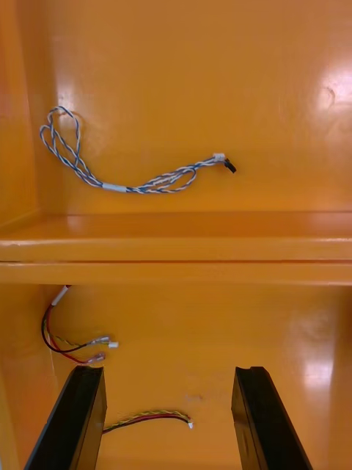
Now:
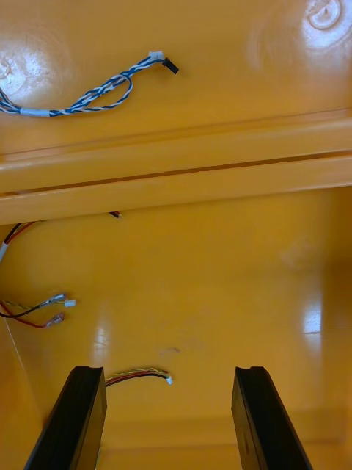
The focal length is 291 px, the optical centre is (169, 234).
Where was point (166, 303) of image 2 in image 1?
[197, 354]
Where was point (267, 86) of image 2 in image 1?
[304, 187]
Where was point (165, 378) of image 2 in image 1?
[187, 422]
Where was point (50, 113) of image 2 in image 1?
[126, 189]
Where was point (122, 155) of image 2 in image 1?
[195, 244]
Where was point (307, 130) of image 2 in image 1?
[340, 241]
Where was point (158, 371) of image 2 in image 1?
[182, 415]
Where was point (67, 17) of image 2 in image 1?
[151, 120]
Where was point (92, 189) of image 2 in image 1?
[166, 266]
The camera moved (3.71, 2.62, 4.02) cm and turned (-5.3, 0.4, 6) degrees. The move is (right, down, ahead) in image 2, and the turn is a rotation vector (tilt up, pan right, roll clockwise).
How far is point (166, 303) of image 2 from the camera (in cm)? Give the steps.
In image 1: (197, 354)
Lens distortion: small
Corrected for the turn = (197, 354) rotated by (5.3, -0.4, -6) degrees = (205, 320)
Parallax in x = 205 - 166 = 39 px
Pixels from centre = 205 - 169 = 36 px
Depth = (focal length * move right - pixels from centre * move ahead) / parallax = (291 * 3.71 - 36 * 4.02) / 39 = (1079.61 - 144.72) / 39 = 934.89 / 39 = 24.0 cm
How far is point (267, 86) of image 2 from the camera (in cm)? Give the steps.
In image 1: (304, 187)
Lens distortion: small
Corrected for the turn = (304, 187) rotated by (5.3, -0.4, -6) degrees = (297, 145)
Parallax in y = 145 - 86 = 59 px
Pixels from centre = 145 - 234 = -89 px
Depth = (focal length * move down - pixels from centre * move ahead) / parallax = (291 * 2.62 - (-89) * 4.02) / 59 = (762.42 - (-357.78)) / 59 = 1120.2 / 59 = 19.0 cm
